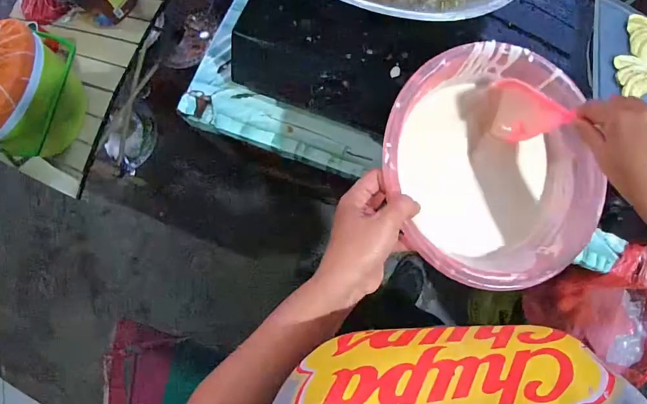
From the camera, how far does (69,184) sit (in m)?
0.736

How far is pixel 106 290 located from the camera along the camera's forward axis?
1.181 m

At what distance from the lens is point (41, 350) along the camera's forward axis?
47.38 inches

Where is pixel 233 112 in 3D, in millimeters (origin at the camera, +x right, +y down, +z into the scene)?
(-125, -122, 532)

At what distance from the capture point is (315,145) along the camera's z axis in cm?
53.6

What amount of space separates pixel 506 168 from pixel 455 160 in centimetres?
6.3

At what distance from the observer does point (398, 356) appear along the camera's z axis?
245 mm

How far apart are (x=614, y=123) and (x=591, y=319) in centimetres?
50.3

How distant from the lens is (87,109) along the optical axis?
75.1 cm

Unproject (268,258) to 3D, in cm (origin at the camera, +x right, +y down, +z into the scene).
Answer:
(-17.5, 17.6, 125.4)

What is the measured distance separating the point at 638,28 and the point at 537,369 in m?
0.522

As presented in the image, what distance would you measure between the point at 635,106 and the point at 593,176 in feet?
0.438

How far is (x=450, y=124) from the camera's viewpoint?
41.7 centimetres

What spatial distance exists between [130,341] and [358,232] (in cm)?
118.7

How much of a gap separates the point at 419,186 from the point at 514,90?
0.151m

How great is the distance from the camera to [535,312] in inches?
28.77

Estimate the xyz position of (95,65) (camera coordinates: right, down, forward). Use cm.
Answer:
(-51.2, -30.3, 74.8)

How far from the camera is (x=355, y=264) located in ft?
1.028
